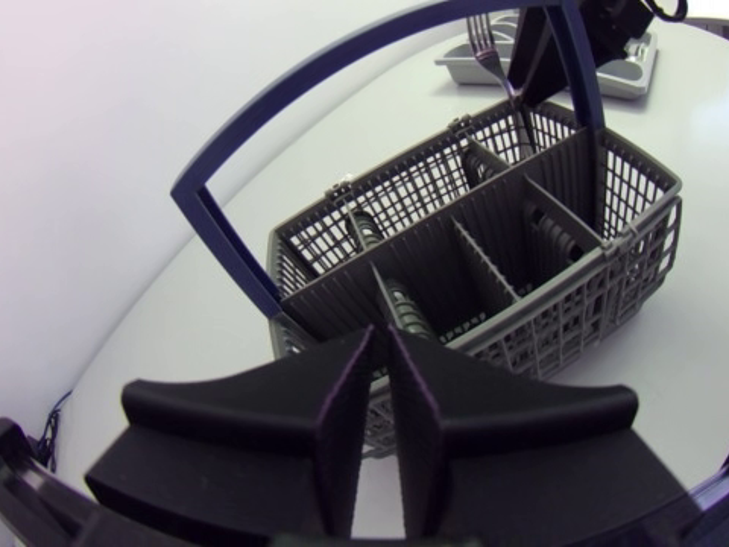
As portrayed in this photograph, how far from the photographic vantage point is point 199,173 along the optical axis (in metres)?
0.125

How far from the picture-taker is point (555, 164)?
174 millimetres

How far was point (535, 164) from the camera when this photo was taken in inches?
6.83

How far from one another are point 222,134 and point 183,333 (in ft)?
1.313

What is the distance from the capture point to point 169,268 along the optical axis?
59.2cm

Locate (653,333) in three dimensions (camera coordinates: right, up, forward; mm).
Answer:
(204, -48, 178)

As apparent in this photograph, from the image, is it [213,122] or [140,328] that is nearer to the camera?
[140,328]

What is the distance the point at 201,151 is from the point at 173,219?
0.566 meters

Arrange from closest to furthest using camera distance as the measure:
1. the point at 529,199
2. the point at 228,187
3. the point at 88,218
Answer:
the point at 529,199, the point at 88,218, the point at 228,187

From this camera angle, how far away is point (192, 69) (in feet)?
1.660

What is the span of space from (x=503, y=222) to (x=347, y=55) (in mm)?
131

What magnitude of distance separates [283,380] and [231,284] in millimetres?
420

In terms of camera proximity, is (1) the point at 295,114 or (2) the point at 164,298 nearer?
(2) the point at 164,298

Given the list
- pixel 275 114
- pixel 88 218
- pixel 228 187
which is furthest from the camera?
pixel 228 187

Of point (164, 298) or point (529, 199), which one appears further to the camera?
point (164, 298)

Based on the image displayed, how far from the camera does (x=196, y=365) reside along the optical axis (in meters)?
0.381

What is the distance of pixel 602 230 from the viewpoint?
203mm

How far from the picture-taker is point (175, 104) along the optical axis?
0.515 meters

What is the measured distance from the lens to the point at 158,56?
1.489ft

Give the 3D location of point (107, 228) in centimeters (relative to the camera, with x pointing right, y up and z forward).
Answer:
(-48.6, 7.3, 51.2)

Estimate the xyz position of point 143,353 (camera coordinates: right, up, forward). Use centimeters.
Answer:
(-35.1, -13.2, 45.8)

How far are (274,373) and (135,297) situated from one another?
689mm
